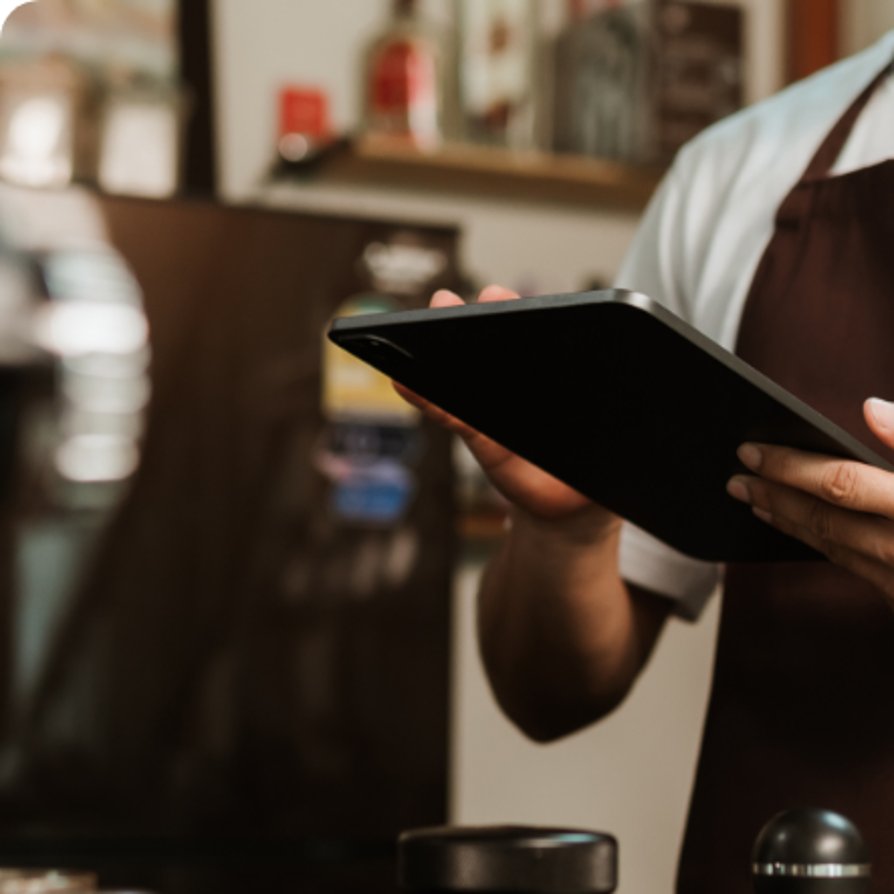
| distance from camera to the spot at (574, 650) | 132.2 centimeters |
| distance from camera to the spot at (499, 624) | 135.4 centimeters |
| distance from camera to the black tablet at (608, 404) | 100.7 centimeters |
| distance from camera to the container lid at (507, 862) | 77.2 centimeters |
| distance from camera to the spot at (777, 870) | 84.7 centimeters |
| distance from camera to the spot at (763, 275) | 129.7 centimeters |
